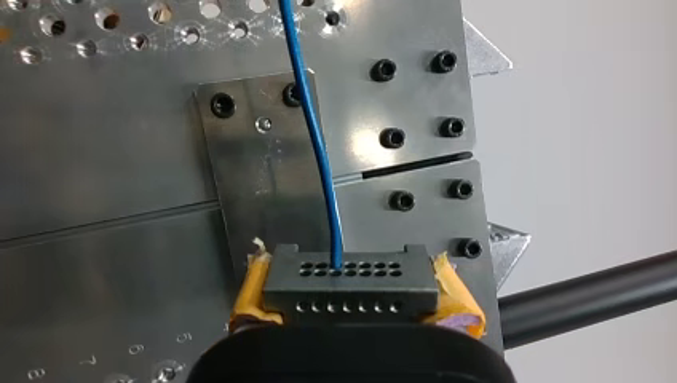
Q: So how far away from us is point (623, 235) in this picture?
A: Approximately 29.8 cm.
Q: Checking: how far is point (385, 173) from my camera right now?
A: About 22.4 cm from the camera.
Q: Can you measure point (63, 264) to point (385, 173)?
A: Roughly 14.2 cm in a straight line.
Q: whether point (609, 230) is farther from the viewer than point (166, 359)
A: yes
